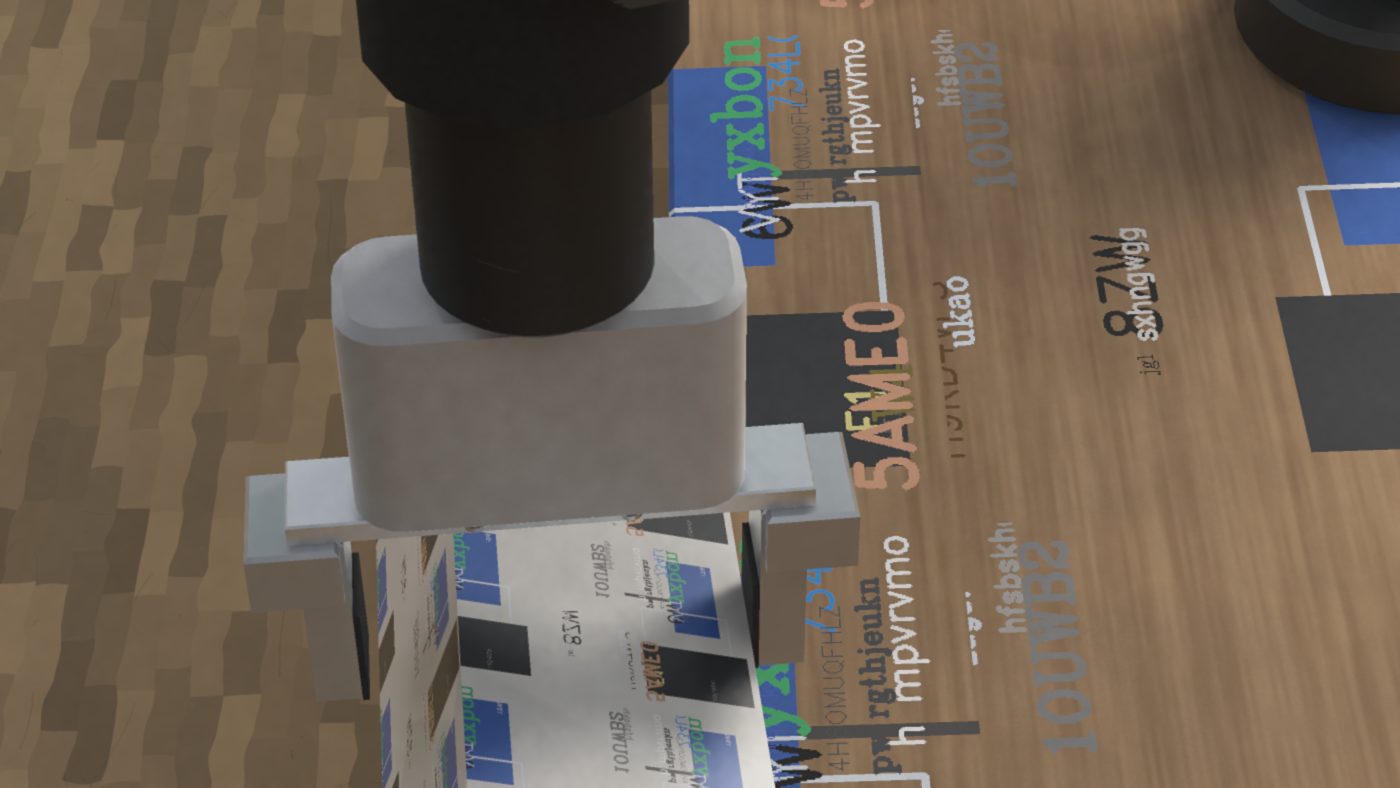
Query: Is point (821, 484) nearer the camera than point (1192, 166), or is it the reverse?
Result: Point (821, 484)
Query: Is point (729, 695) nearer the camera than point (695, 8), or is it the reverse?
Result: Point (729, 695)
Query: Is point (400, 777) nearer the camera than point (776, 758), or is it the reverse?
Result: Point (400, 777)
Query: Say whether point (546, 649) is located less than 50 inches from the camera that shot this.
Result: Yep
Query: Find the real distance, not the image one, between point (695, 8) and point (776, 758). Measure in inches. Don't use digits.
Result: Fourteen inches
